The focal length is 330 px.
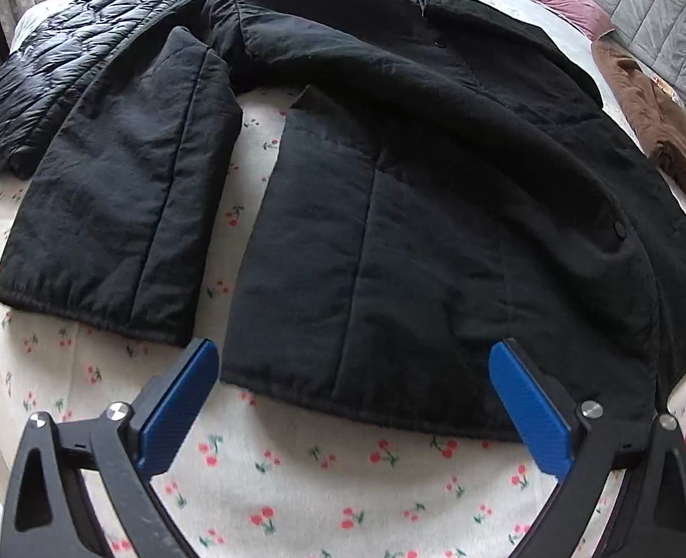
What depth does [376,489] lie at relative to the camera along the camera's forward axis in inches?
5.66

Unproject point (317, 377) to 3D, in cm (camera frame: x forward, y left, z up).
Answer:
(13.8, 1.1, -4.3)

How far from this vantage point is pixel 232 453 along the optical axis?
0.461 ft

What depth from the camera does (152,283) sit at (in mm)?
147

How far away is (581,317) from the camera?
7.36 inches

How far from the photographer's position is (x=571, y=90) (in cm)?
26.7

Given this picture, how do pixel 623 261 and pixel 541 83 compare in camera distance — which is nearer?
pixel 623 261

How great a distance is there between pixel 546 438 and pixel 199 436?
15.1cm

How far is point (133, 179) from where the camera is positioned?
16.0 centimetres

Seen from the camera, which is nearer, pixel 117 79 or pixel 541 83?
pixel 117 79

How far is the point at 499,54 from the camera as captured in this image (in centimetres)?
28.7

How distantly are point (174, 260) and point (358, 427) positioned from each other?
5.02 inches

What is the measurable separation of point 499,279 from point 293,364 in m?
0.136

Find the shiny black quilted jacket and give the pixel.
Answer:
(73, 59)

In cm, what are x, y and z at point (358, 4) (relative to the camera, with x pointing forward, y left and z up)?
(28.0, -1.4, 31.9)

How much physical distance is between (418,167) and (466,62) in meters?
0.206

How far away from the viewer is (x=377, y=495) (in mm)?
142

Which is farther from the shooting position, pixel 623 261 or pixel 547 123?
pixel 547 123
